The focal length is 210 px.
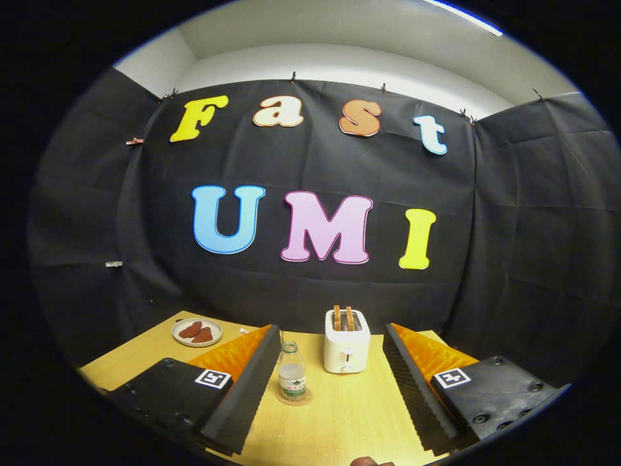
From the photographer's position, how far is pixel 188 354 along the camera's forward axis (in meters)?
0.49

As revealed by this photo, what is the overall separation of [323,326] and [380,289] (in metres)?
0.30

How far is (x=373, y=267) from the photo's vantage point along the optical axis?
0.83m

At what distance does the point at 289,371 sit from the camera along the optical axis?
1.069ft

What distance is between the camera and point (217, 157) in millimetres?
847

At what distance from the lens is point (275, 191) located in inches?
32.99

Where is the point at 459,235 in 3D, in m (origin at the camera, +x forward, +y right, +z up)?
(0.842, 0.715, -0.009)

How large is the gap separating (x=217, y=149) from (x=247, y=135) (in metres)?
0.15

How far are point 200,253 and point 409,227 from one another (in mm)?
914

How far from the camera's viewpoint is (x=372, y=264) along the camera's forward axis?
0.83 metres

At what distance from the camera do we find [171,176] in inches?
33.36

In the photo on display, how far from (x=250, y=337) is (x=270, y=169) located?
830 millimetres

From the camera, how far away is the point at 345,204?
0.83 metres

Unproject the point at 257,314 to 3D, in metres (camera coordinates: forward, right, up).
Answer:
(0.826, -0.237, -0.395)

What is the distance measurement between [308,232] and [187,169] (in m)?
0.68

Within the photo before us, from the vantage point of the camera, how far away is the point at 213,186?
83.8 centimetres

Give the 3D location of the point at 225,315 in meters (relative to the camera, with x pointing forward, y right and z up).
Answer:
(0.841, -0.396, -0.418)

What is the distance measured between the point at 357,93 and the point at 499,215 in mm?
1017
